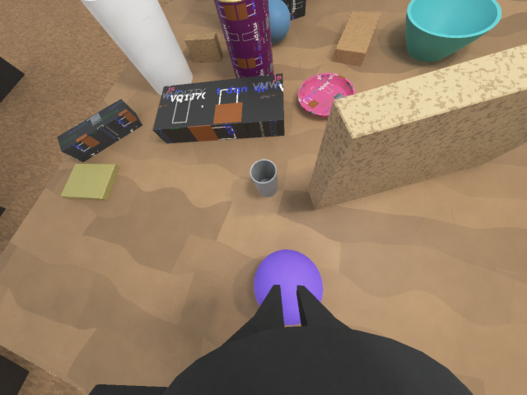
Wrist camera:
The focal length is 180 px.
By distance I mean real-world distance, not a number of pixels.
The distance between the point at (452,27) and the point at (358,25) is 13.9 cm.
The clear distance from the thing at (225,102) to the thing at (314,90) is 2.2 cm.
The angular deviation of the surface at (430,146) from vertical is 0 deg.
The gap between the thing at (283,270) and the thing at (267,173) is 7.2 cm.
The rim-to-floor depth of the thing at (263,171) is 4.6 cm.
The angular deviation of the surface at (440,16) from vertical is 30 deg.
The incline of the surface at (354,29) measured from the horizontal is 0 deg.
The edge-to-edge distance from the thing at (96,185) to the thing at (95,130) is 0.7 cm.
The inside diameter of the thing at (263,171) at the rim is 2.8 cm.
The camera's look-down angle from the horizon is 70 deg.
